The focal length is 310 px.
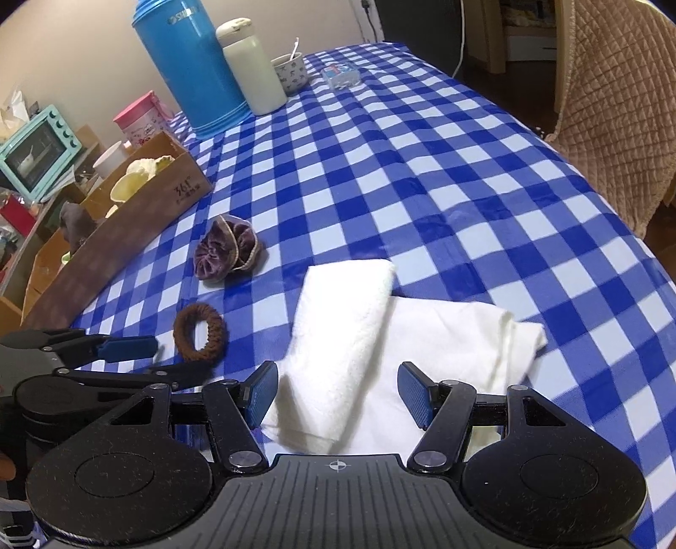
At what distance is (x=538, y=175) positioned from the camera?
235mm

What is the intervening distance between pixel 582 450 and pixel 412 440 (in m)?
0.10

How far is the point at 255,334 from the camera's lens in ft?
0.74

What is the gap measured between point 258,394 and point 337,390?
0.172 ft

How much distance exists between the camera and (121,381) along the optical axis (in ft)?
0.45

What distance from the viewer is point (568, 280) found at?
0.18m

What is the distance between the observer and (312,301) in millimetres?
194

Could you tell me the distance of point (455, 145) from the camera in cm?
28.7

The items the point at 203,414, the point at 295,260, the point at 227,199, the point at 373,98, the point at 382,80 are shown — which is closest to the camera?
the point at 203,414

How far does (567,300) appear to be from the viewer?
0.562ft

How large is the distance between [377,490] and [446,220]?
22.3cm

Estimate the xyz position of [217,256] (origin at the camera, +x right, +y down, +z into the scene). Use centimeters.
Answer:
(-9.8, -2.9, 24.5)

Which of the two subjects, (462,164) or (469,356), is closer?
(469,356)

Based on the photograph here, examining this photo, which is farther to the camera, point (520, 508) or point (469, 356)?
point (469, 356)

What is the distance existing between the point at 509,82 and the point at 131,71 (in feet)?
8.21

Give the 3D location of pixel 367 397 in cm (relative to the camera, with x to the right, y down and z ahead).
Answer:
(1.6, 5.6, 16.2)

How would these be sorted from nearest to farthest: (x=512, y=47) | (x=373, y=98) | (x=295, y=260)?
1. (x=295, y=260)
2. (x=373, y=98)
3. (x=512, y=47)

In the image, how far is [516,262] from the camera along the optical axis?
0.20 meters

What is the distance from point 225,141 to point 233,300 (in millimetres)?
334

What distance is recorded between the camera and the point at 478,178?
25.3 centimetres

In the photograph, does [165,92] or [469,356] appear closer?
[469,356]

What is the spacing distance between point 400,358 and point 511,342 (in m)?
0.06

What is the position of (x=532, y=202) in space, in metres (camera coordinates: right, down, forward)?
(0.164, -0.075, 0.222)
